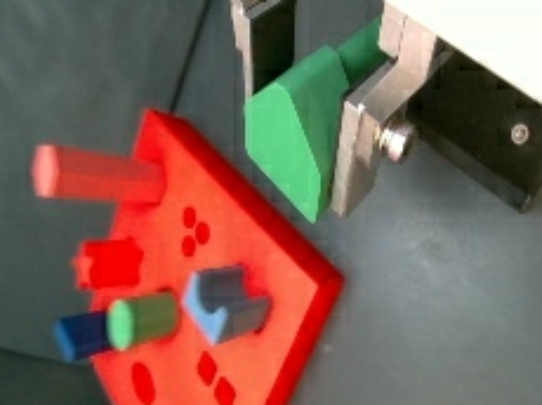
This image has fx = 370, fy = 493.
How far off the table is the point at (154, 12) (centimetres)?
4.0cm

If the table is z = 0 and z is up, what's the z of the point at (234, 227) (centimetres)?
5.0cm

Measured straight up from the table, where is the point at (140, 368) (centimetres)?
4.1cm

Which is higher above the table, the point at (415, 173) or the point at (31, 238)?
The point at (31, 238)

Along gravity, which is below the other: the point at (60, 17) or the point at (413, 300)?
The point at (413, 300)

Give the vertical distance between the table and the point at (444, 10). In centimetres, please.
21.1cm

